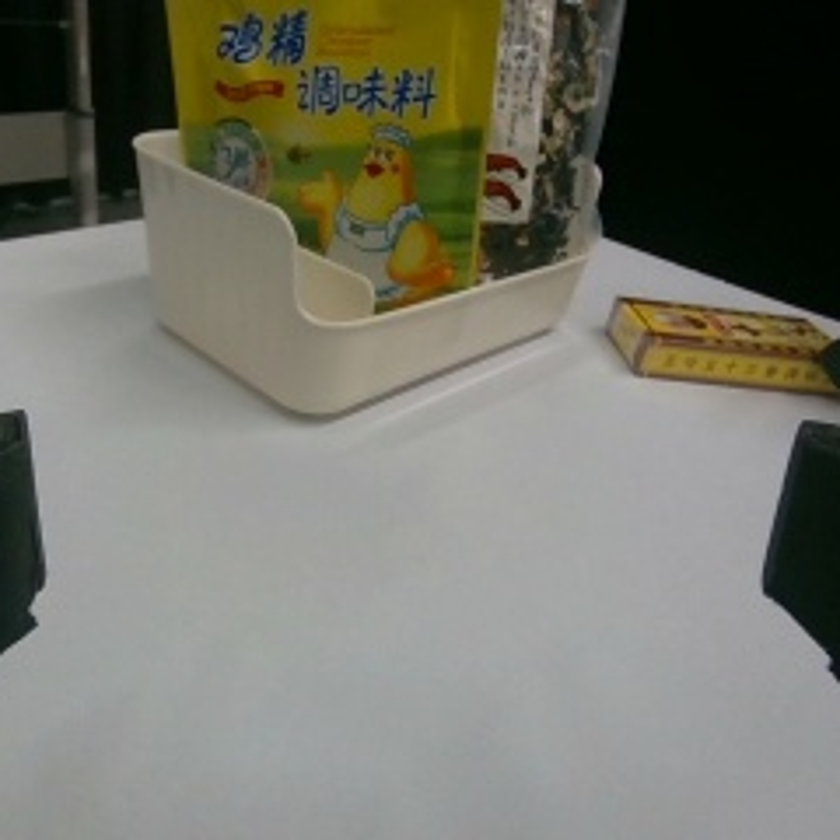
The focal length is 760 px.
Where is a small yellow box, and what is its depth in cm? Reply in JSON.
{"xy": [747, 348], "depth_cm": 41.1}
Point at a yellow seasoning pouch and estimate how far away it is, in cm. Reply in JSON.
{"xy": [334, 89], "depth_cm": 32.0}
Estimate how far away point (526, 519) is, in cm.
29.5
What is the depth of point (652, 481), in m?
0.329
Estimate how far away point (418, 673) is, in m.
0.225
